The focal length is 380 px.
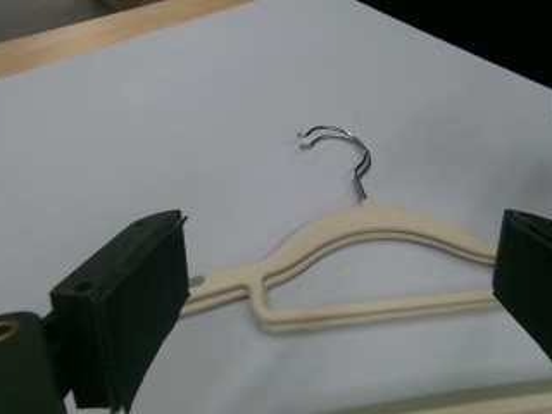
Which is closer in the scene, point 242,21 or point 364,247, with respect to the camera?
point 364,247

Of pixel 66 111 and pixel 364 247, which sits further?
pixel 66 111

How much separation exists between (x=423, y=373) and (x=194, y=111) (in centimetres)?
24.0

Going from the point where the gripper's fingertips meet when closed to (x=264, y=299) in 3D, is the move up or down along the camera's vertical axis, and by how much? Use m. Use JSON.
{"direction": "down", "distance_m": 0.040}

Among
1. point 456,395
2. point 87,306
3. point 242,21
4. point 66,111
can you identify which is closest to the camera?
point 87,306

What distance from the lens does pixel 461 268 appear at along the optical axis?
0.218 metres

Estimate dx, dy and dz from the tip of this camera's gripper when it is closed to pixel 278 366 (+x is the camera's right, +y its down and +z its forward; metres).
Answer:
(-0.016, 0.068, 0.064)

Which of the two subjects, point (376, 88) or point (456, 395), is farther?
point (376, 88)

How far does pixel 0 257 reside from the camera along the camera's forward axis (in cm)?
20.5

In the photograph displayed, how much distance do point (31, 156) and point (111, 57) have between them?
0.129 metres

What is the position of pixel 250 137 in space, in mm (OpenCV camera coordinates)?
(-18, -52, 284)

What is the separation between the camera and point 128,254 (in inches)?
2.98

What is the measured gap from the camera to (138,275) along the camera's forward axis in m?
0.075

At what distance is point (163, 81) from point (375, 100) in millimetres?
184

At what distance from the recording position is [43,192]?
0.236 metres

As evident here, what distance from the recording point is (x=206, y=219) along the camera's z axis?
0.230 m

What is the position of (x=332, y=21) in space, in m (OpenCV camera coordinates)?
(0.065, -0.215, 0.428)

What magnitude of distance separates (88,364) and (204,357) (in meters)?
0.119

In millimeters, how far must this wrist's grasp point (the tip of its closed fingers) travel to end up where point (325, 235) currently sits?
110

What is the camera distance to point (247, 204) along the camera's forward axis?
241 mm

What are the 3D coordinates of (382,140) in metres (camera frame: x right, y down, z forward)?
(0.085, -0.053, 0.293)

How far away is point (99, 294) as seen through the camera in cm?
6.4

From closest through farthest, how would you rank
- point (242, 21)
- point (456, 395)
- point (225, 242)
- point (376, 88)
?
point (456, 395) → point (225, 242) → point (376, 88) → point (242, 21)

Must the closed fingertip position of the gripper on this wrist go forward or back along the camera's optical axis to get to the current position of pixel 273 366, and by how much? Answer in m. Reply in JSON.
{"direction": "forward", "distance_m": 0.064}

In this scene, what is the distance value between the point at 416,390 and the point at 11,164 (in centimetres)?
27.1

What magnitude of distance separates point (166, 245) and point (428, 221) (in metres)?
0.188

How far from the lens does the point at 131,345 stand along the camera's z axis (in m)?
0.073
